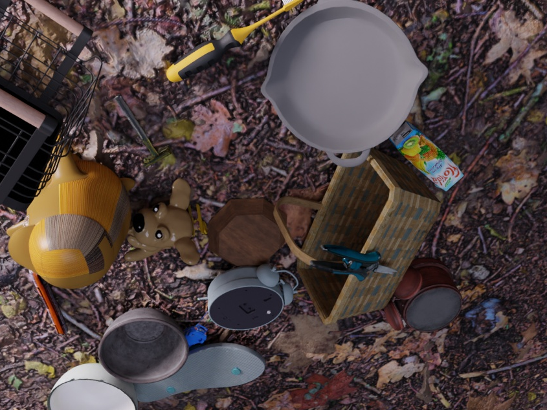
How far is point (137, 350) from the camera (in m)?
0.96
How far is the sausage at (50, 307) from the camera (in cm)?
95.1
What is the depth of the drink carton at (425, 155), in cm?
88.7
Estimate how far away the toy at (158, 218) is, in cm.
86.9
